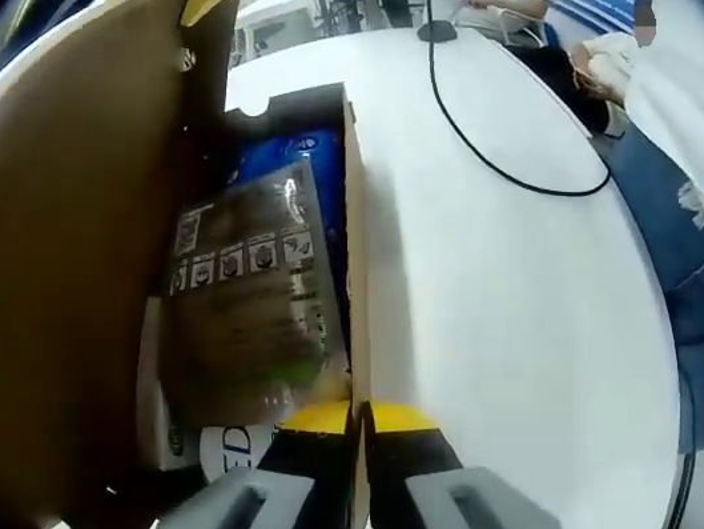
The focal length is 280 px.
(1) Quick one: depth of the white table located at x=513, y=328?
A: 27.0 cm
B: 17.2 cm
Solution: B
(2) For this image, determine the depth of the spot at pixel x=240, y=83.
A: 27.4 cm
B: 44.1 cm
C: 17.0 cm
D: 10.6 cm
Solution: B
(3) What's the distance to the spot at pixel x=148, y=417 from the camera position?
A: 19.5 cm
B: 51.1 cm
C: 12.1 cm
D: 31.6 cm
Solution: C
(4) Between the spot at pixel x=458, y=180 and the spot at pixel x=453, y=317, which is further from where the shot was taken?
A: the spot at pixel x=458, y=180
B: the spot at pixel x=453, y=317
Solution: A
